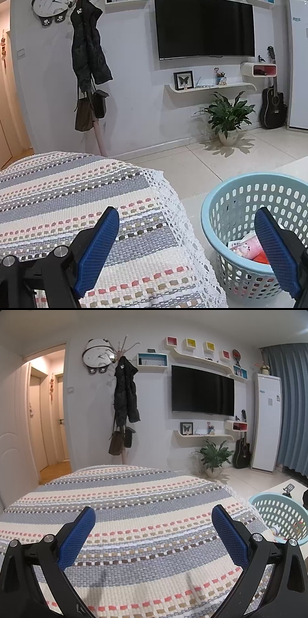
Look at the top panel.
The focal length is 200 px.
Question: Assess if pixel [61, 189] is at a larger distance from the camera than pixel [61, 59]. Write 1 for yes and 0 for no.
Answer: 0

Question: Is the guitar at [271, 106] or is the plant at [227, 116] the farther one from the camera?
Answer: The guitar.

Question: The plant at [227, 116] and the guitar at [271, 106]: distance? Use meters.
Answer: 0.88 m.

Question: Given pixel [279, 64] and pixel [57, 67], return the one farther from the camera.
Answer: Pixel [279, 64].

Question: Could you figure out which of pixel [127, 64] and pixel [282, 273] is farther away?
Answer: Pixel [127, 64].

